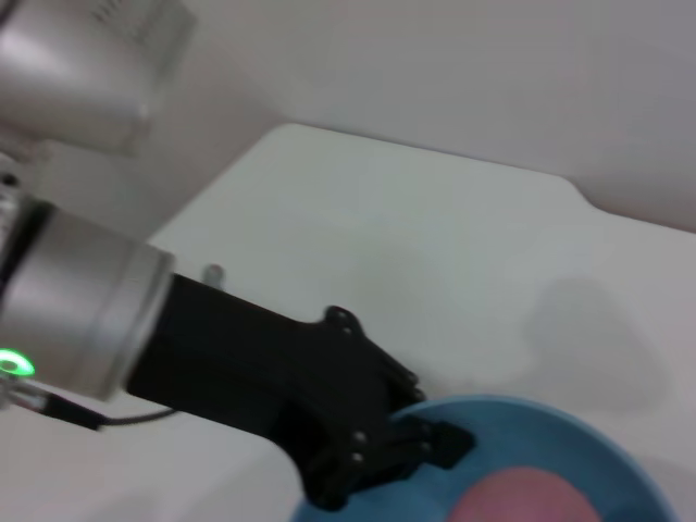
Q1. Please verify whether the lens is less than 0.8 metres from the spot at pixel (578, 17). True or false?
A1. true

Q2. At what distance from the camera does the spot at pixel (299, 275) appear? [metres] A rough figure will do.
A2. The spot at pixel (299, 275) sits about 0.56 metres away.

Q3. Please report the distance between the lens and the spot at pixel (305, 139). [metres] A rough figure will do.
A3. Close to 0.70 metres.

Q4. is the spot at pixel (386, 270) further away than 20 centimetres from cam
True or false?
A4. true

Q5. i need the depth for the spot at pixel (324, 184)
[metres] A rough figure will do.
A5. Estimated at 0.63 metres.

